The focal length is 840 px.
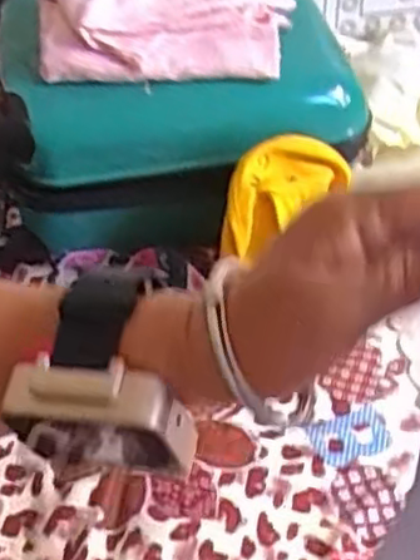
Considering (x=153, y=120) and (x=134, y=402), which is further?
(x=153, y=120)

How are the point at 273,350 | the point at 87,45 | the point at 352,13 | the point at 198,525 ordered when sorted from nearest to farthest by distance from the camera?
the point at 273,350, the point at 198,525, the point at 87,45, the point at 352,13

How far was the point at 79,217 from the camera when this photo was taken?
2.852ft

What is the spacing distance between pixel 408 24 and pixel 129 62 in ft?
1.88

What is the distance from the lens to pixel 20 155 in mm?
862

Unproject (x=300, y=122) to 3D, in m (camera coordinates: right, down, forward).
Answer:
(0.096, -0.167, 0.880)

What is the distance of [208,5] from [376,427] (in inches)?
18.11

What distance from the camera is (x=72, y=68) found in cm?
83.0

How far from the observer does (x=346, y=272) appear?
0.877 feet

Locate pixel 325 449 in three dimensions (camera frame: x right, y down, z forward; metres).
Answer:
(0.109, 0.159, 0.783)

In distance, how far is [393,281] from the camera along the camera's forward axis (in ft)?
0.88

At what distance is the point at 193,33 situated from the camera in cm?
84.8

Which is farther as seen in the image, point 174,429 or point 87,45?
point 87,45

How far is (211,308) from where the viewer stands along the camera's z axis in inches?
11.48

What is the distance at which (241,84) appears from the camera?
84.8cm

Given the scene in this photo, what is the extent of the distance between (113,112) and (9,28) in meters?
0.21

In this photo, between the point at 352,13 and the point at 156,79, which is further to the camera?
the point at 352,13

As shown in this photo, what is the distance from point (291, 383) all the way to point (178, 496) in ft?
1.57

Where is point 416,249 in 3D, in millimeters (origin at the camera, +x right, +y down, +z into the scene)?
(67, -10, 267)

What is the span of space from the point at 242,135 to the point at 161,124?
0.09 meters

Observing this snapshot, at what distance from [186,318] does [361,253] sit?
7.8 cm

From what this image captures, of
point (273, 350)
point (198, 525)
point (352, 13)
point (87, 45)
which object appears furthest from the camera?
point (352, 13)

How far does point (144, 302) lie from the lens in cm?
31.7
